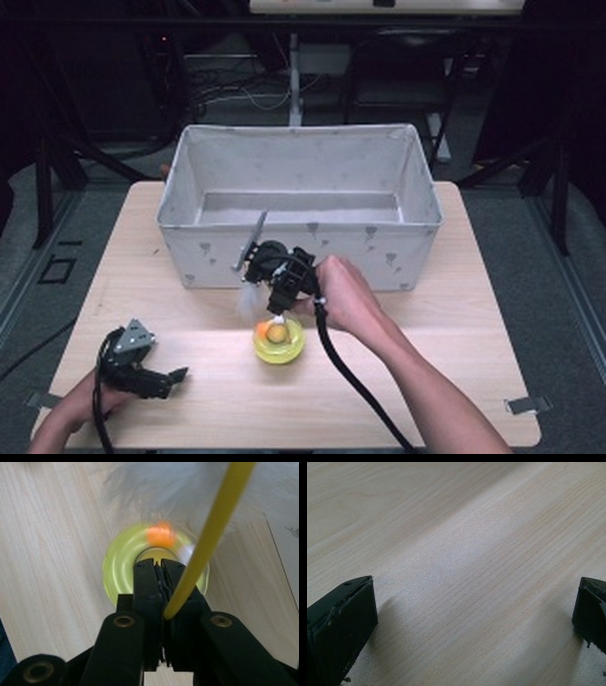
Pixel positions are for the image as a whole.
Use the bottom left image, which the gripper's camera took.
Tell me the distance from the viewpoint to the spot at pixel 52,582. Reply in plain English. Close to 254 mm.
depth from camera for the spot at pixel 28,566
Reply in plain English. Close to 253 mm.
Depth of the spot at pixel 176,643 from the viewer? Reply in plain English. Roughly 83 mm.
